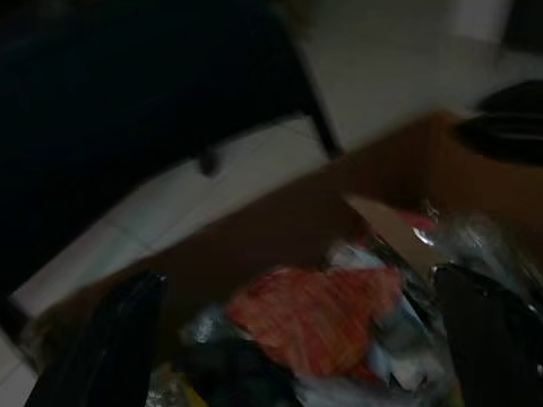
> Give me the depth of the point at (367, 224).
19.8 inches
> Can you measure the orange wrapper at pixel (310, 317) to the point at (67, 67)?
12.4 inches
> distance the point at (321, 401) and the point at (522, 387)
13.8 inches
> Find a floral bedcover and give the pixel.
Not found
